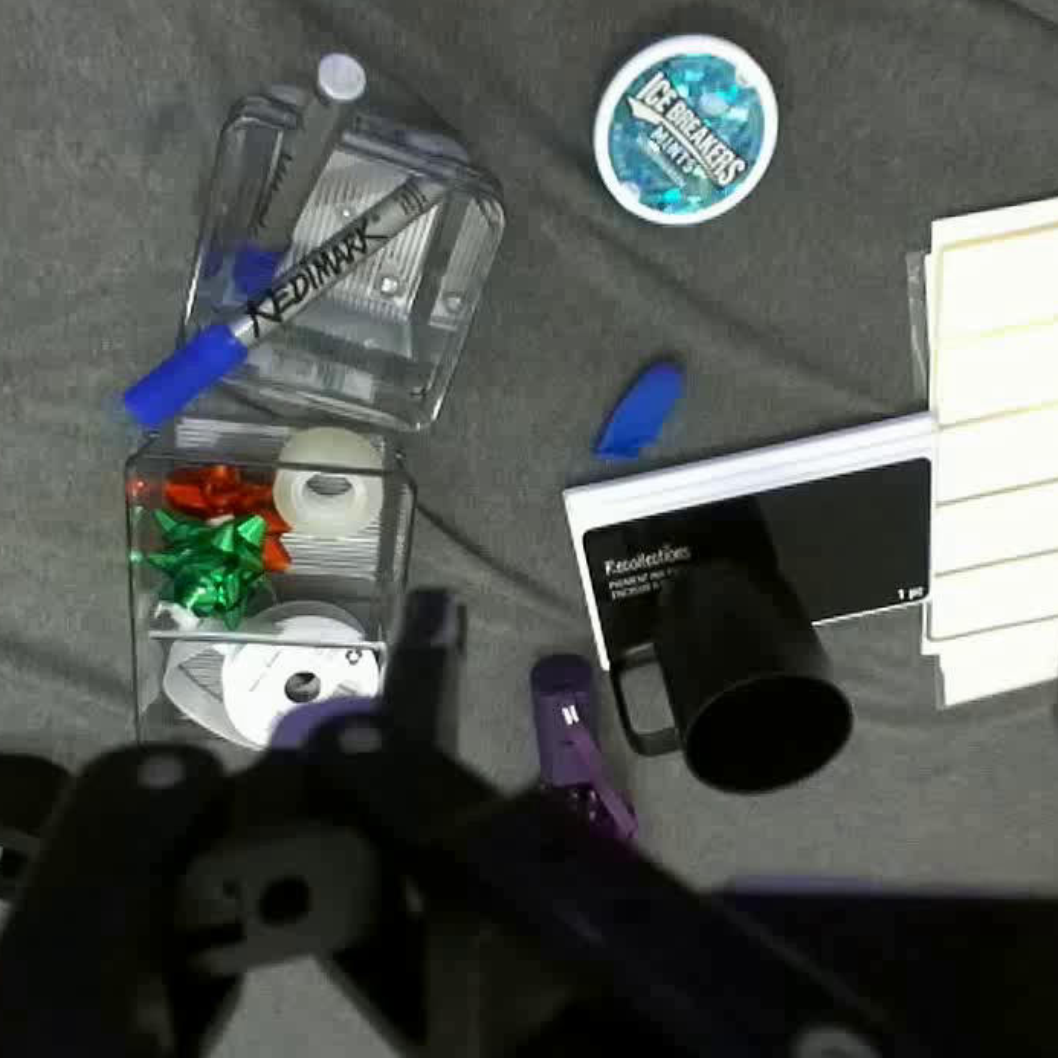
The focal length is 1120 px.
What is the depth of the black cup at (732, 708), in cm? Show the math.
True size ≈ 11.7 cm
Endpoints: (670, 581), (772, 790)
Size in the image = √((772 − 670)² + (790 − 581)²) = 233 px
Depth = focal length × true size ÷ size in the image = 1120 × 11.7 ÷ 233 = 56.2 cm
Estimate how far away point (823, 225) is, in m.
0.52
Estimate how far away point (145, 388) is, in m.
0.42
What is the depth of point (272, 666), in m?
0.60
